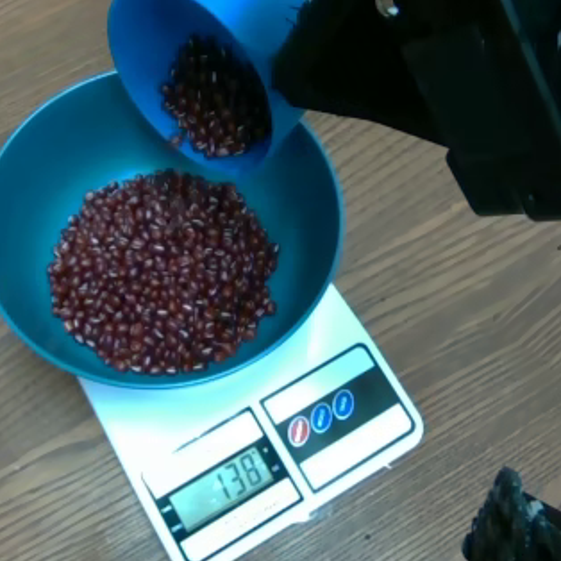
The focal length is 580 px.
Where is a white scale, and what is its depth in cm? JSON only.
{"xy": [245, 447], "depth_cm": 30.7}
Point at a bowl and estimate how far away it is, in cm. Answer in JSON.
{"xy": [86, 143], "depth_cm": 31.5}
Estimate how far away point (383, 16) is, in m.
0.145
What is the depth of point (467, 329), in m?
0.349
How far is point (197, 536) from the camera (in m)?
0.293
